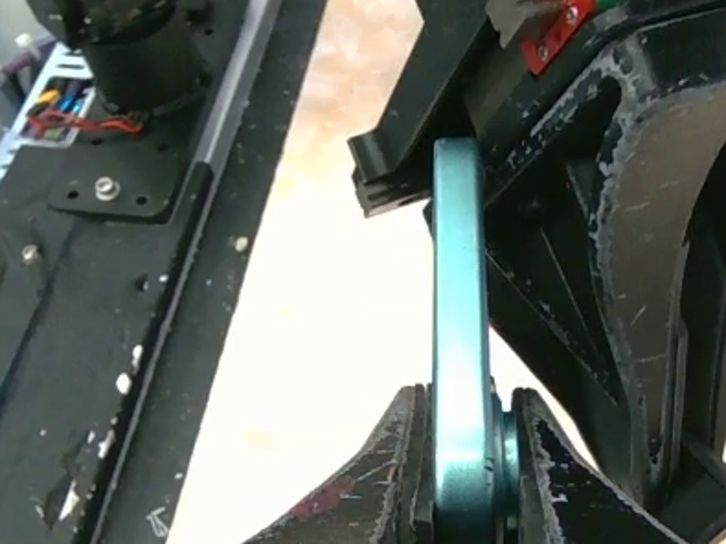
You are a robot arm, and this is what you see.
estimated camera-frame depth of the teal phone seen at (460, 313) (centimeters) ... 10.7
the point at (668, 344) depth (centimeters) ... 14.3
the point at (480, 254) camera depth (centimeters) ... 11.3
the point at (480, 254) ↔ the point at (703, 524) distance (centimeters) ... 8.7
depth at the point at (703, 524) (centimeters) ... 15.4
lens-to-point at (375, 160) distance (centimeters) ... 17.1
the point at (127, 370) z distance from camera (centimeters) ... 43.1
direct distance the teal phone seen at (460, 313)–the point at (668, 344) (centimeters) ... 5.8
